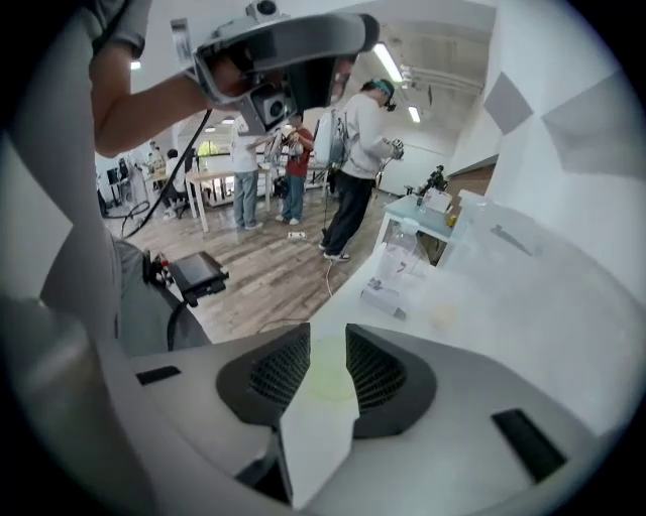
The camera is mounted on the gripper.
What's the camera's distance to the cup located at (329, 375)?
About 0.211m.
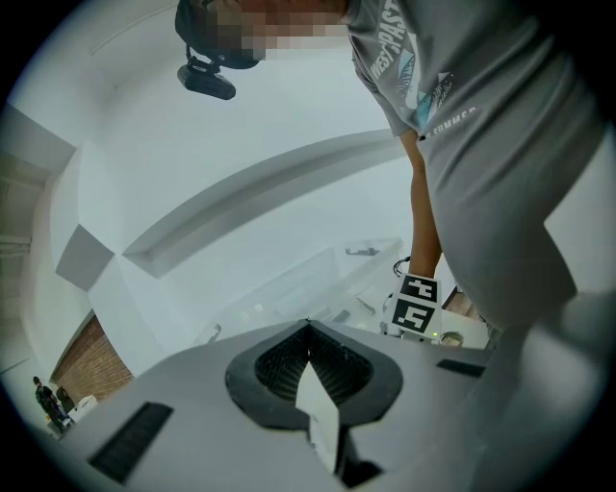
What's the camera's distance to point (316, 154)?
About 0.605m.
